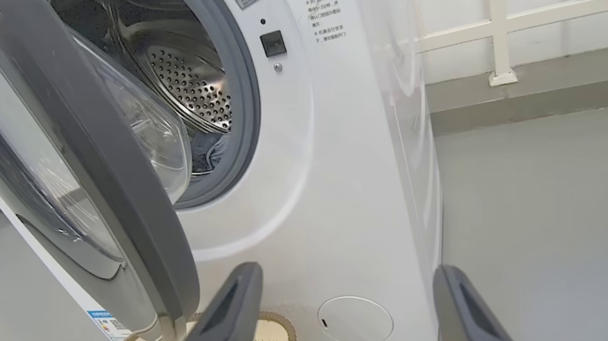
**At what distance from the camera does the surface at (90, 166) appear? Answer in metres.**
Approx. 0.252 metres.

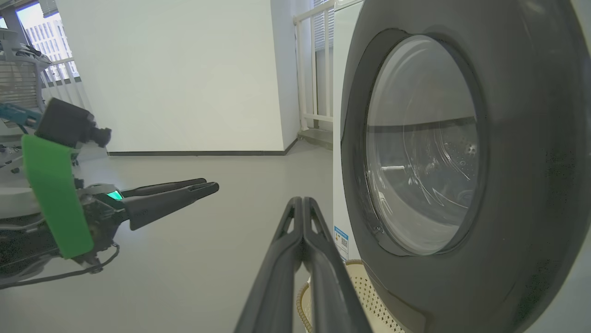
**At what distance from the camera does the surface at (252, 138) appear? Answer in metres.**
Approx. 1.636 metres.

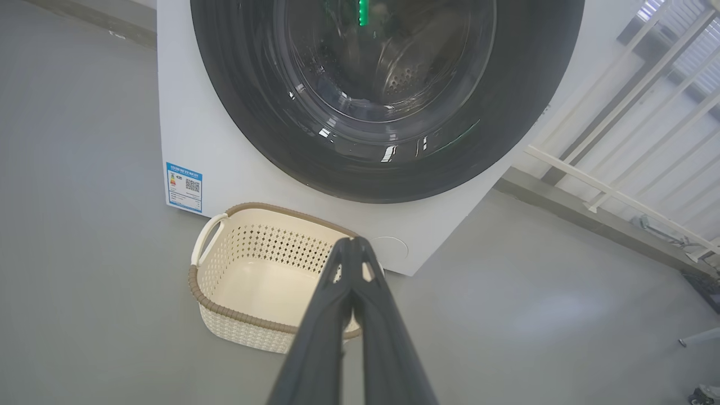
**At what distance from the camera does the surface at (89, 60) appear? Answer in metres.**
Approx. 0.713 metres.

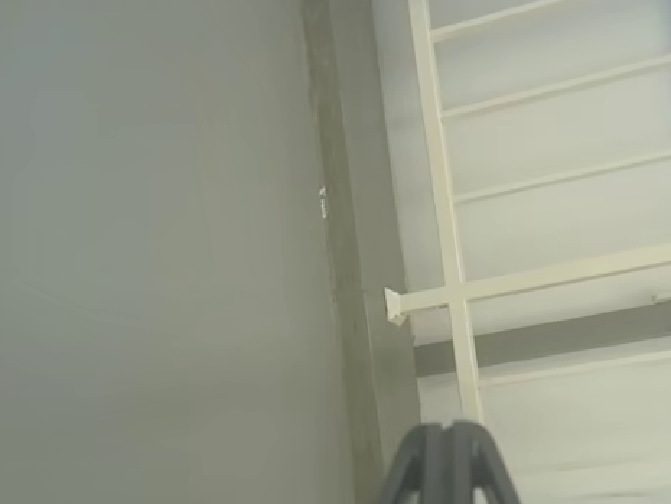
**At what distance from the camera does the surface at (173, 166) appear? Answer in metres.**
Approx. 0.899 metres.

